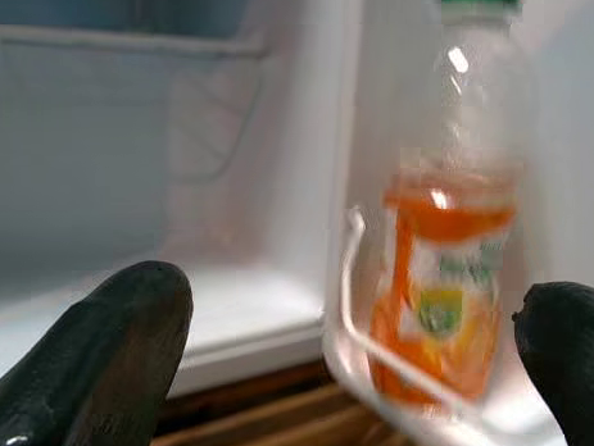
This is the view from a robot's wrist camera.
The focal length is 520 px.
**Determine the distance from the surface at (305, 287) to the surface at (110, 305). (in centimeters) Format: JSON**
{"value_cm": 32.0}

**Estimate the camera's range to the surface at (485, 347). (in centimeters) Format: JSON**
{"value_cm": 21.4}

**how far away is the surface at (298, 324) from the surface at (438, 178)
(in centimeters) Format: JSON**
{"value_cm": 19.3}

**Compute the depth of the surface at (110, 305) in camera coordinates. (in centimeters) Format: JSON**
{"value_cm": 7.5}

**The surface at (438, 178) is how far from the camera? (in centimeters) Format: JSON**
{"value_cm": 20.1}

